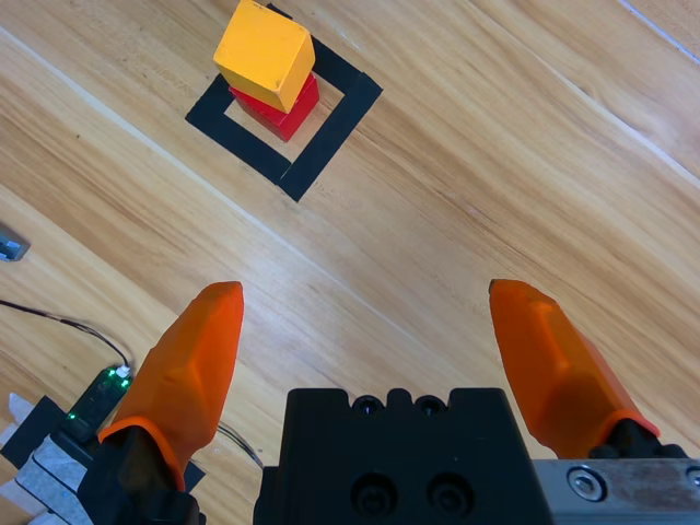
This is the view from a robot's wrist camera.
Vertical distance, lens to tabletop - 0.314 m
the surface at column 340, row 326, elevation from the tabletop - 0.000 m
